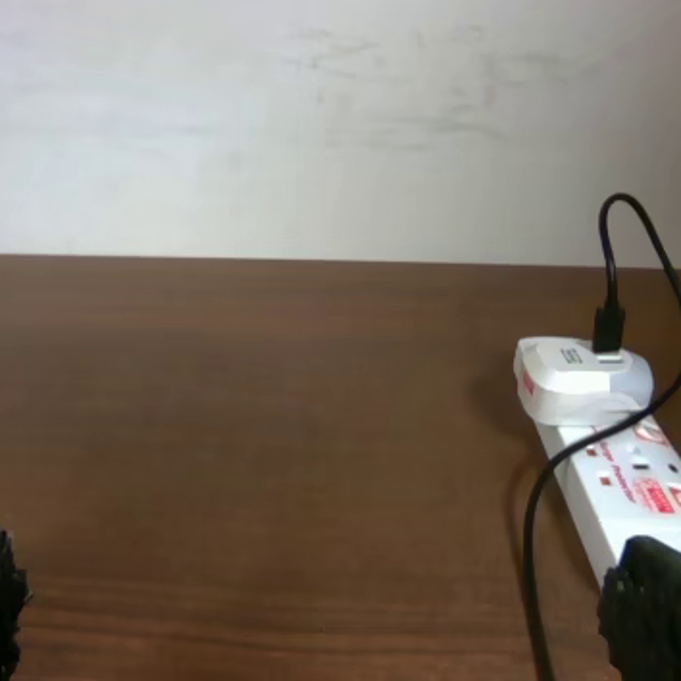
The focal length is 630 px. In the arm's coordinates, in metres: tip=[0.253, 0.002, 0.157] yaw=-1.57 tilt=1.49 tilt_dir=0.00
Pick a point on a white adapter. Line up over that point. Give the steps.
White adapter: at (635, 495)
Going straight down, the gripper lands: below the image
Offset right in the image: about 0.156 m
Offset up in the image: about 0.164 m
Image right, in the arm's axes = (cos(yaw), sin(yaw)) = (cos(-1.57), sin(-1.57)) = (0.001, -1.000)
Image up, in the arm's axes = (-sin(yaw), cos(yaw)) = (1.000, 0.001)
Move = offset right * image right + offset up * image up = 0.156 * (0.001, -1.000) + 0.164 * (1.000, 0.001) = (0.164, -0.156) m
Target = tip + move = (0.253, 0.002) + (0.164, -0.156) = (0.417, -0.154) m
Distance to move = sqrt(0.164^2 + (-0.156)^2) = 0.226 m
Lined up to begin with (within 0.02 m)? 0.226 >= 0.02, so no
